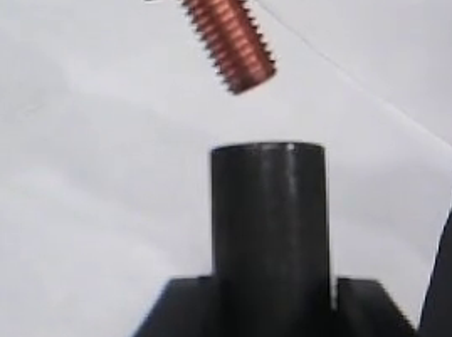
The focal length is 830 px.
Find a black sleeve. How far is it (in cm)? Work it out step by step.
Pixel: (268, 240)
Opposite edges: (214, 264), (329, 262)
Size in the image = sqrt((329 - 214)^2 + (264 - 262)^2) = 115 px
Real size ≈ 1.7 cm
Depth = focal length * real size / size in the image = 830 * 1.7 / 115 = 12.3 cm
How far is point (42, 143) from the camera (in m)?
0.521
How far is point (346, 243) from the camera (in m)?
0.611
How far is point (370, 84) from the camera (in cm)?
81.1
